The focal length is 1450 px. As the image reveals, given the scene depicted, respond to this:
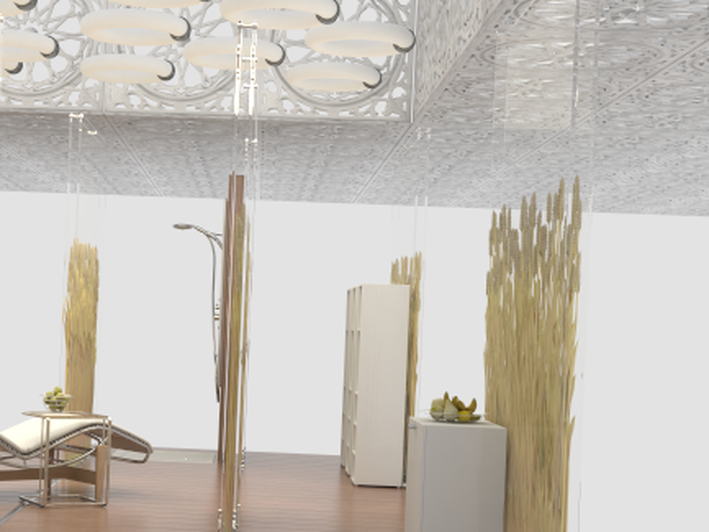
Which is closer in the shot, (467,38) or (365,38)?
(467,38)

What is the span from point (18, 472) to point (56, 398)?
637 millimetres

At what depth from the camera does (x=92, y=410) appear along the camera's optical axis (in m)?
11.6

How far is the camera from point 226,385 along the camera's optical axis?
7.02 metres

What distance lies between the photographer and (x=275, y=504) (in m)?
9.17

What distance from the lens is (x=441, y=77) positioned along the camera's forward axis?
9966 millimetres

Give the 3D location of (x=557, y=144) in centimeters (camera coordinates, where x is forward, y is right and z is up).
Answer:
(560, 75, 45)

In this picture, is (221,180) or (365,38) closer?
(365,38)

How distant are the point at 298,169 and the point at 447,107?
4.55 meters

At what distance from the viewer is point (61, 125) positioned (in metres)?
12.3

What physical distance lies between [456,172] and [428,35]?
420 centimetres

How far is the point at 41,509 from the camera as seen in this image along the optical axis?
27.3 ft

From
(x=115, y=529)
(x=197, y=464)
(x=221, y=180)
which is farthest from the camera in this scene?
(x=221, y=180)

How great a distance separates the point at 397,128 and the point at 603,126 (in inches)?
64.3

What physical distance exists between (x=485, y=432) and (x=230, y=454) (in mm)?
1401

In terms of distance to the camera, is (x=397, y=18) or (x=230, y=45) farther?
(x=397, y=18)

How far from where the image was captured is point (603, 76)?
945cm

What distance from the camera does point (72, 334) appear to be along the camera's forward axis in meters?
10.2

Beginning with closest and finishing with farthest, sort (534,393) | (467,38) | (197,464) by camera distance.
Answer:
1. (534,393)
2. (467,38)
3. (197,464)

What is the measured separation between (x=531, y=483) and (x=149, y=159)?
9.54m

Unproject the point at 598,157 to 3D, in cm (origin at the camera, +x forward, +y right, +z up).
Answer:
(1359, 219, 97)

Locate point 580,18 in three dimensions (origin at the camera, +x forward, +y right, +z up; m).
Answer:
(5.65, 0.84, 0.93)

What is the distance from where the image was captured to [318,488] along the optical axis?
33.7 feet
